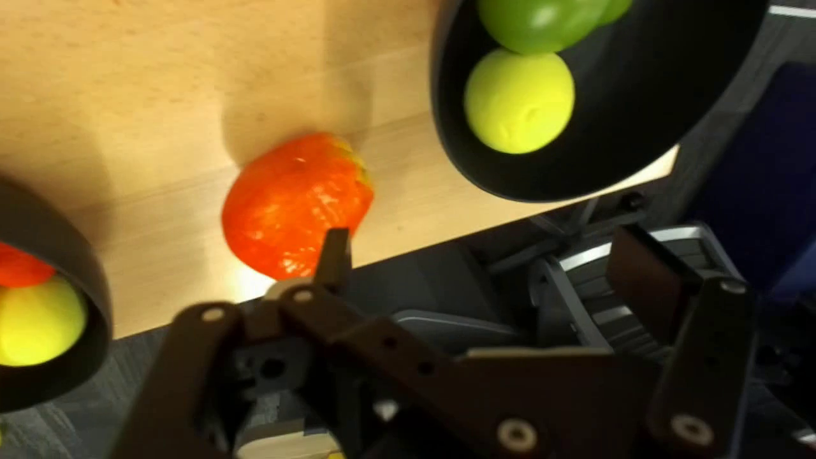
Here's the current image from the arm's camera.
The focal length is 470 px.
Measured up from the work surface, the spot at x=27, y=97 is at 0.0 centimetres.
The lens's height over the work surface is 25.6 centimetres.
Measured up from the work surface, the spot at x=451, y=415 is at 22.6 centimetres.
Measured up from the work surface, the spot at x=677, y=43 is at 2.3 centimetres.
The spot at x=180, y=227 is 0.0 centimetres above the work surface.
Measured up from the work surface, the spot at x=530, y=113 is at 5.8 centimetres.
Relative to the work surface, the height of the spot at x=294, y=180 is 5.6 centimetres.
